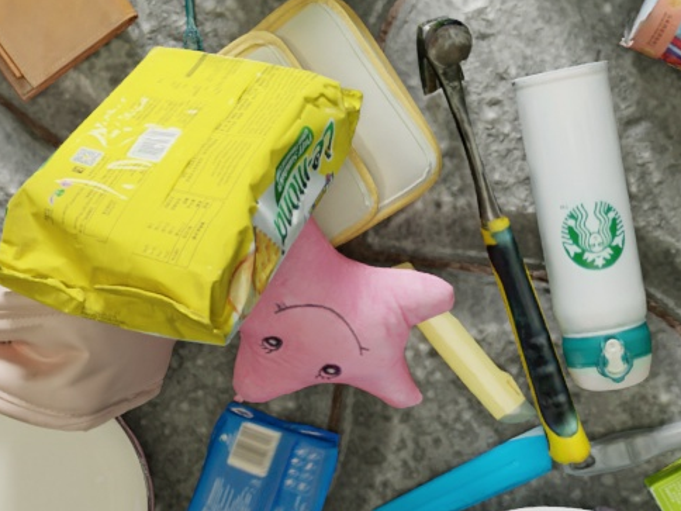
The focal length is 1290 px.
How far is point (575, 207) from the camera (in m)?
0.866
